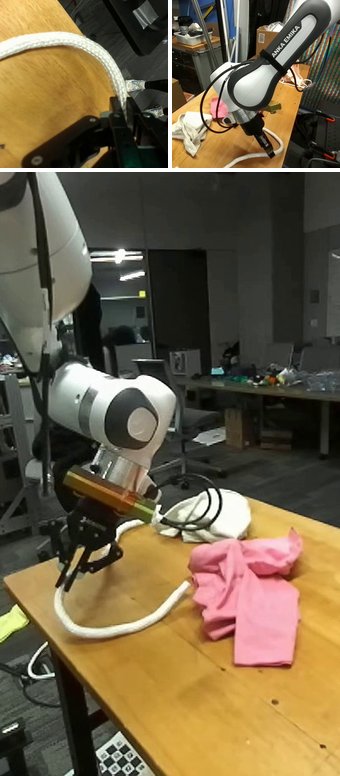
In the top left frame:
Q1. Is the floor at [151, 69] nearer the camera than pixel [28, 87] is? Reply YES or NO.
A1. NO

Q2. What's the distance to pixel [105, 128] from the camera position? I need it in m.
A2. 0.119 metres

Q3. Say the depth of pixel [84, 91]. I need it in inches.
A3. 7.9 inches

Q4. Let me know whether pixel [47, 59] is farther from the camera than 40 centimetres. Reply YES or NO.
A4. NO

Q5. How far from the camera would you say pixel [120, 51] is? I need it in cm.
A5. 133.6 centimetres

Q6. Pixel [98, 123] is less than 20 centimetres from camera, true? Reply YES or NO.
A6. YES

